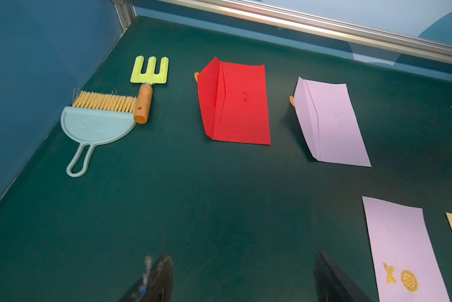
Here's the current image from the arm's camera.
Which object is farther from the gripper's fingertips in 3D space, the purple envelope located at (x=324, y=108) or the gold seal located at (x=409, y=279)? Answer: purple envelope
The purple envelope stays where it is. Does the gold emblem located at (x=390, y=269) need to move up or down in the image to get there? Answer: up
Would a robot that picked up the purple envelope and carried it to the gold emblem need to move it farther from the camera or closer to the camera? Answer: closer
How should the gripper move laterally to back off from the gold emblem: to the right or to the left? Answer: left
